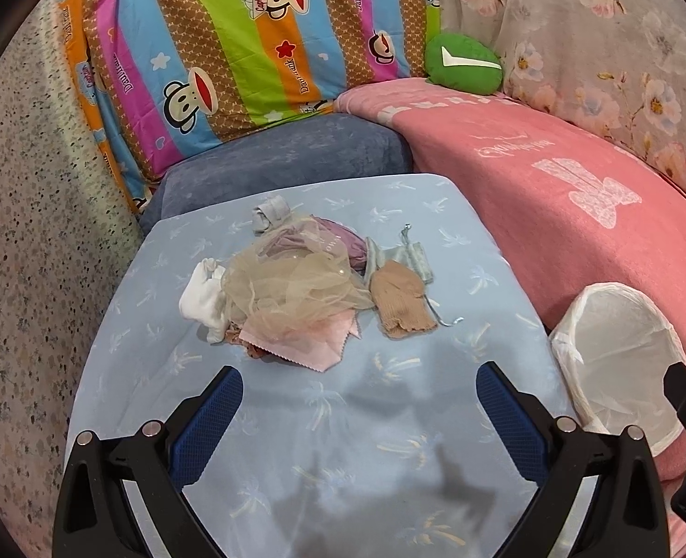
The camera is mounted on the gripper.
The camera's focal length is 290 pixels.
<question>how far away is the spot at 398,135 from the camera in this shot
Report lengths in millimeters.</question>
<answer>751 millimeters</answer>
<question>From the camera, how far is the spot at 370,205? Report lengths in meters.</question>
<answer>0.472 meters</answer>
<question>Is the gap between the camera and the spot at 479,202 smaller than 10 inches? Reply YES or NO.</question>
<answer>NO</answer>
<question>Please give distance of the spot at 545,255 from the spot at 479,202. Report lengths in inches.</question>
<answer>7.5 inches</answer>
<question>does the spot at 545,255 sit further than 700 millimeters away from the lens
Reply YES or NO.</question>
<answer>NO</answer>
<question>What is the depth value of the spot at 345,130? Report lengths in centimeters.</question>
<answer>80.5 centimeters</answer>
